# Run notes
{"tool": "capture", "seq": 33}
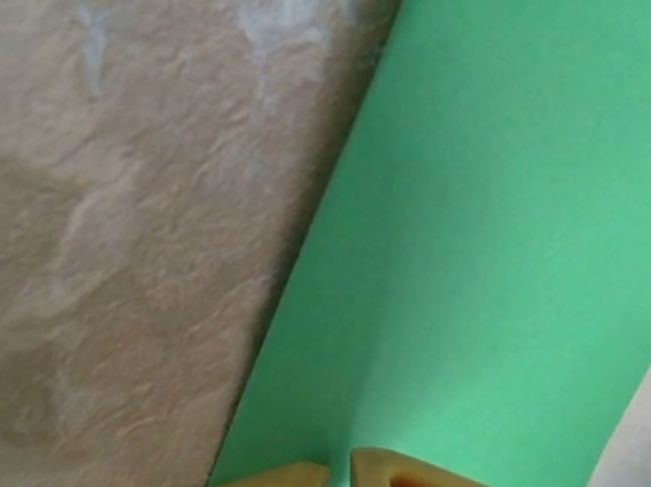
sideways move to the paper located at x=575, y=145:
right 3.0 cm
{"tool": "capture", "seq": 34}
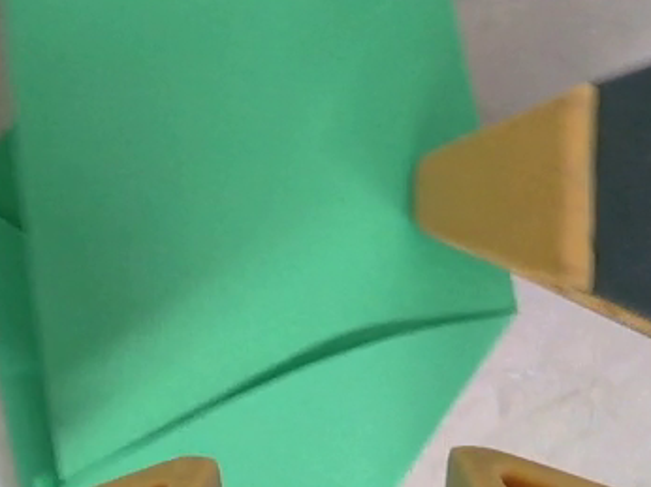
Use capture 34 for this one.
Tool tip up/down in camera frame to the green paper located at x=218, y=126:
up
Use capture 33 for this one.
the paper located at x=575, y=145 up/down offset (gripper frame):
up 4.0 cm
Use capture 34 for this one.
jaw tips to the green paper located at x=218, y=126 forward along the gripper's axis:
5.5 cm
